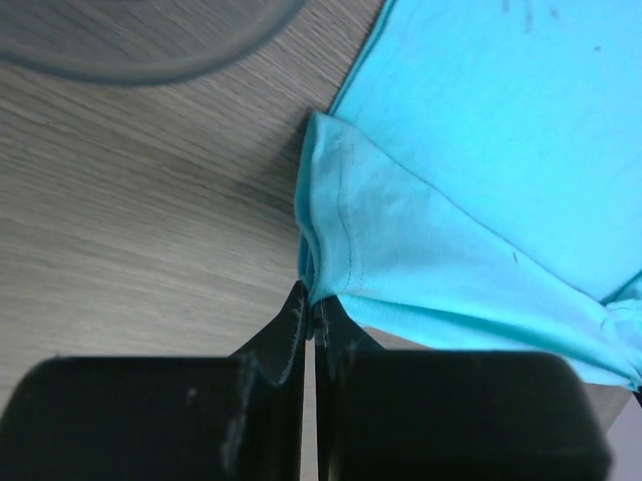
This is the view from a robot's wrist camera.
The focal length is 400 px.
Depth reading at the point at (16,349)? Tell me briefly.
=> Looks like 6.1 inches.
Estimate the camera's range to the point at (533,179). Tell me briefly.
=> Close to 11.0 inches.
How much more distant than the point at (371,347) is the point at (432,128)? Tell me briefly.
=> By about 5.3 inches.
